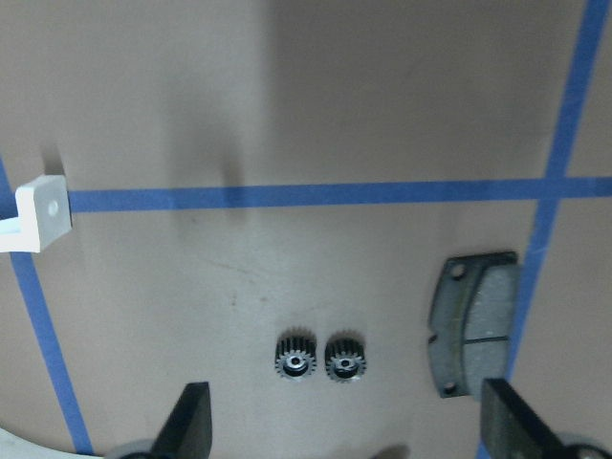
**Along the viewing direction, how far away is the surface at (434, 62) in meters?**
0.175 metres

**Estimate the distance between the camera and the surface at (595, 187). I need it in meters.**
0.203 metres

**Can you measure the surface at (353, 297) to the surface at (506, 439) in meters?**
0.104 metres

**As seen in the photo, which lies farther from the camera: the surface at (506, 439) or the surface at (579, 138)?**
the surface at (579, 138)

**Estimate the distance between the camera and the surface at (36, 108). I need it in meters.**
0.175 metres

